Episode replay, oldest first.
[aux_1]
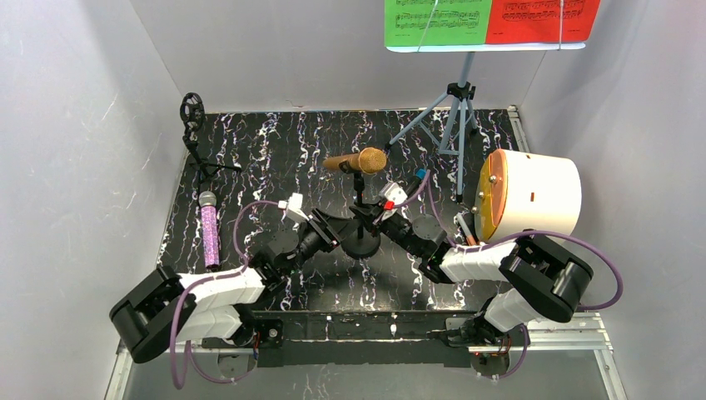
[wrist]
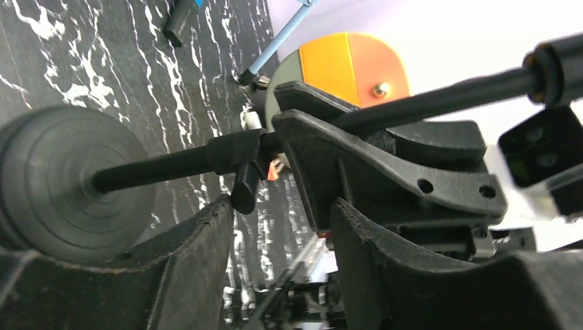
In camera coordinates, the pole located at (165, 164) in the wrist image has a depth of 6.8 inches.
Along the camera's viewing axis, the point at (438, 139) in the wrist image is 6.4 inches out.
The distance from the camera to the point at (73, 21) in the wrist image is 8.9 inches.
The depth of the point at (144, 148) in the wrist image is 10.6 inches.
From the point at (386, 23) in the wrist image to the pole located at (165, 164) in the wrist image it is 25.6 inches.
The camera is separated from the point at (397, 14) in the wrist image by 25.5 inches.
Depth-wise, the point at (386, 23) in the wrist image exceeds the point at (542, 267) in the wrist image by 24.6 inches.
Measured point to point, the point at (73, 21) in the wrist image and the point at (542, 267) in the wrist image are 11.8 inches apart.
